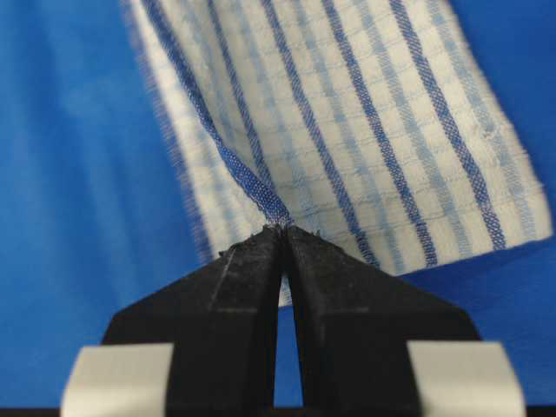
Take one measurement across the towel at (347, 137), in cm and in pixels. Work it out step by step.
Physical size ~ 14.3 cm
Opposite edges: (176, 137), (517, 137)
Apparent size = 517 - 176 = 341 px
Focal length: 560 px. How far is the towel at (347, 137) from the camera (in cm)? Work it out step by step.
Distance from the camera = focal length * physical size / apparent size = 560 * 14.3 / 341 = 23.5 cm
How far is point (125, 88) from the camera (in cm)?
26.4
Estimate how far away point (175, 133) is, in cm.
25.2
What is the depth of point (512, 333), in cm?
21.3
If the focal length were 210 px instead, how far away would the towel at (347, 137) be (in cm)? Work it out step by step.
Distance from the camera = focal length * physical size / apparent size = 210 * 14.3 / 341 = 8.8 cm
